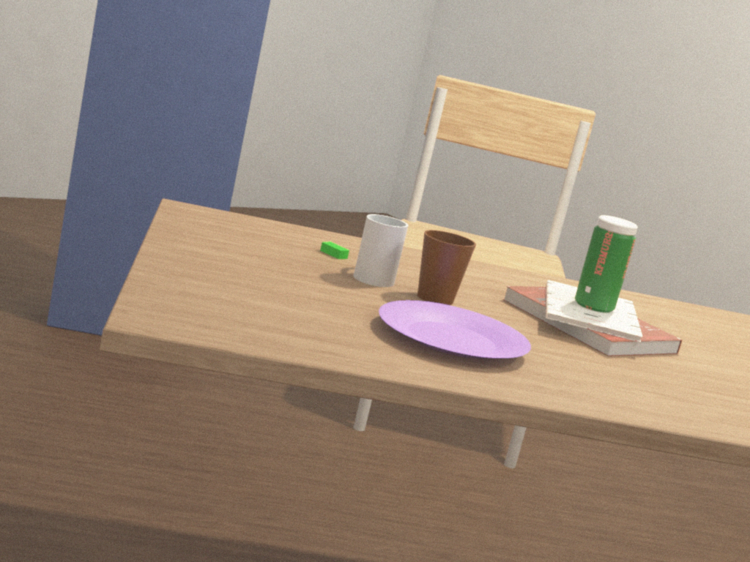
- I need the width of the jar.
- 0.07 meters
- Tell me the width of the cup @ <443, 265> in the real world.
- 0.07 meters
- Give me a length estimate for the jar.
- 0.15 meters
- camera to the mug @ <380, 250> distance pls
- 1.84 meters
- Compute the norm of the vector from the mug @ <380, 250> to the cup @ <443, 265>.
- 0.11 meters
